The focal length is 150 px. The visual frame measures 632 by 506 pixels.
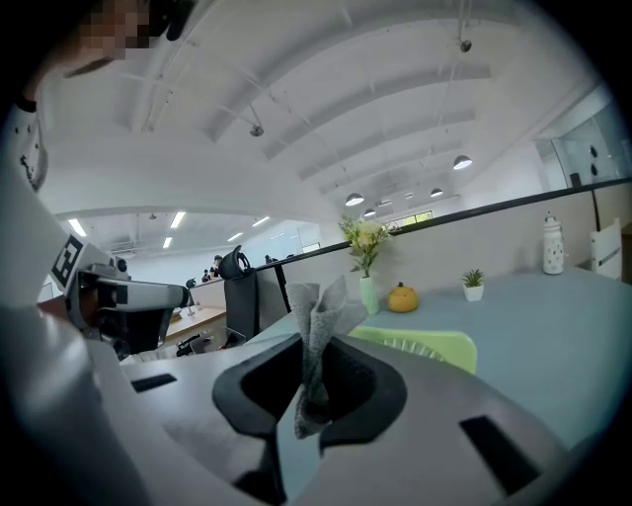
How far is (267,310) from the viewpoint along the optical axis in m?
0.889

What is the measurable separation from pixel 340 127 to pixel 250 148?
202.4cm

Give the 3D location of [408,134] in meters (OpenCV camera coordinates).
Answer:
(2.360, -3.133, 2.786)

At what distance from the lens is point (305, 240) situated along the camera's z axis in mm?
5454

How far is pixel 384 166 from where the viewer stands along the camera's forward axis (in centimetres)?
402.3

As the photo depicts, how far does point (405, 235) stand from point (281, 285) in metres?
0.645

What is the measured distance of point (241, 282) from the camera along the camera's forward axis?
0.756 meters

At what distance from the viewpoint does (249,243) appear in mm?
5771

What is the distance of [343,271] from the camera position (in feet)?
2.061

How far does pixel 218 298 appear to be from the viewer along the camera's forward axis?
46.15 inches

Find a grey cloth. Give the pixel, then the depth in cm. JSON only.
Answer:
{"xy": [319, 326], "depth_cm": 8.8}

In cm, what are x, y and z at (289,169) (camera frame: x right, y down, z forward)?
(-72.4, -245.8, 376.1)

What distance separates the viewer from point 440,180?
4.037 metres

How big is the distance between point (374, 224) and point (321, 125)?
3198 millimetres

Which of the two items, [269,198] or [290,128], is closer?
[290,128]

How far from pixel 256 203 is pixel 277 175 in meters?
1.217

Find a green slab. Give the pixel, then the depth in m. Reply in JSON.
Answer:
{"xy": [425, 347], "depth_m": 0.097}

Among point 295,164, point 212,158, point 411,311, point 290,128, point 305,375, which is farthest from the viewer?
point 295,164

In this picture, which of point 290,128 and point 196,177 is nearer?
point 196,177
